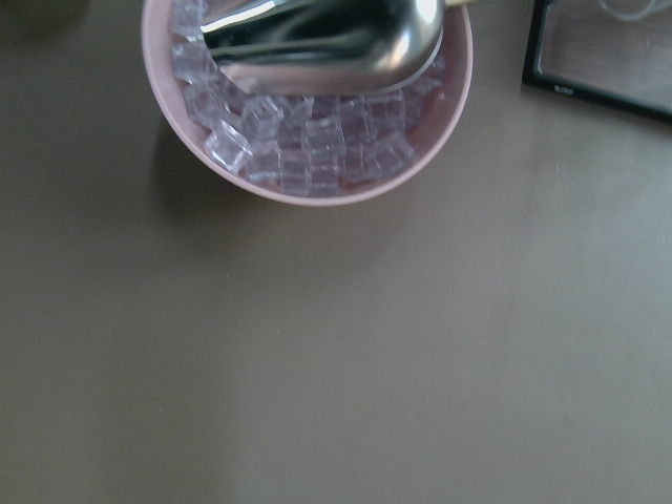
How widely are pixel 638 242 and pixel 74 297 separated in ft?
1.544

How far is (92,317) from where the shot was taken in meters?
0.365

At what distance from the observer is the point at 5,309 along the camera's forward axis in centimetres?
35.8

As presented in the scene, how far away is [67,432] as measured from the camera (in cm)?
35.4

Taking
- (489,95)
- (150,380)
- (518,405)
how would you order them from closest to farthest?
(150,380)
(518,405)
(489,95)

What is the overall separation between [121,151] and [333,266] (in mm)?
190

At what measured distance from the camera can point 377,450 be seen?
0.380m

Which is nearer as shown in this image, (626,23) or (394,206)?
(394,206)

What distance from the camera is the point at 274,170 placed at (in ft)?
1.107

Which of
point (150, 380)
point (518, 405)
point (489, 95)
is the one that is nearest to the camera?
point (150, 380)

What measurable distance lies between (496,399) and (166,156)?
1.083 feet

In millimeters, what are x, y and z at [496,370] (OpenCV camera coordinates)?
(130, 98, 399)

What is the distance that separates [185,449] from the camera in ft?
1.189

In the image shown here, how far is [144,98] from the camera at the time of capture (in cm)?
38.9

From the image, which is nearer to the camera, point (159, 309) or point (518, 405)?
point (159, 309)

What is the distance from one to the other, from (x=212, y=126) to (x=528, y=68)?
0.284 m

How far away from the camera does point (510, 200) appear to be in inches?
16.43

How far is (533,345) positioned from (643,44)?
0.963 ft

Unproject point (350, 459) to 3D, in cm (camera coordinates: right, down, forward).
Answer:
(1.0, 16.2, 37.6)

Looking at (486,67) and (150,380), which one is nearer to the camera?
(150,380)

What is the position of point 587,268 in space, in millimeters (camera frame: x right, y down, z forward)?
(216, 15, 419)

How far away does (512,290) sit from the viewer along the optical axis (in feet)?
1.340

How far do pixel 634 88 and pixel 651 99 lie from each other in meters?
0.018
